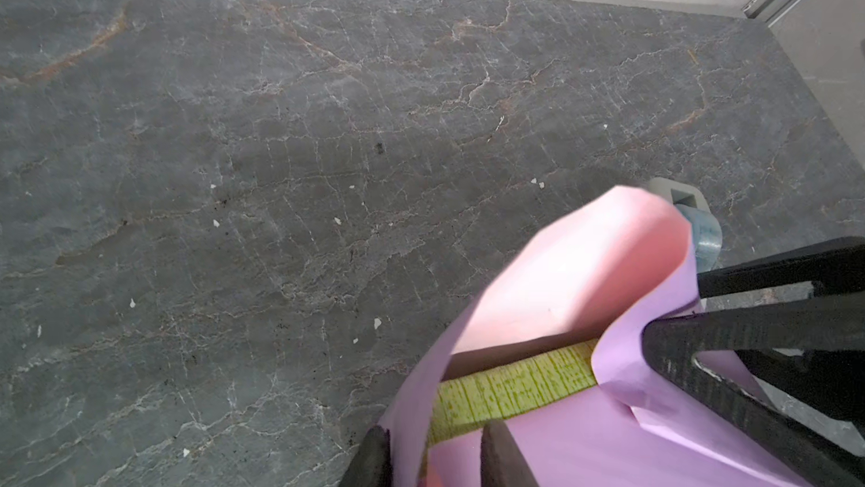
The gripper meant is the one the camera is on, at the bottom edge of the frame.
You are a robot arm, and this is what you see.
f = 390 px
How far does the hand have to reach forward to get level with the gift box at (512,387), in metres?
0.022 metres.

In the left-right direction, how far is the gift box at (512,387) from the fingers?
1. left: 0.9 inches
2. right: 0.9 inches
2.

